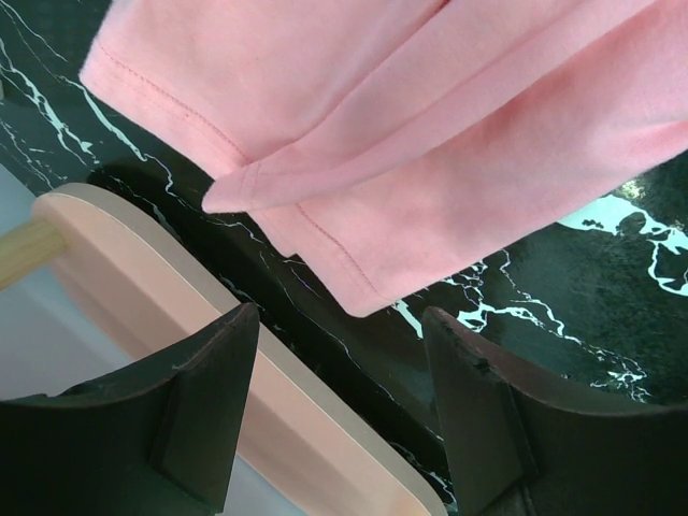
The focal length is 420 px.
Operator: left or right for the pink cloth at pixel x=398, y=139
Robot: right
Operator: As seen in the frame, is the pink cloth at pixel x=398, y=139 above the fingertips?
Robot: yes
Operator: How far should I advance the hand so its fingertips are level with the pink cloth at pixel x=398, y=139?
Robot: 4.2 centimetres
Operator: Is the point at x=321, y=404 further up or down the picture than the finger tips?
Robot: down
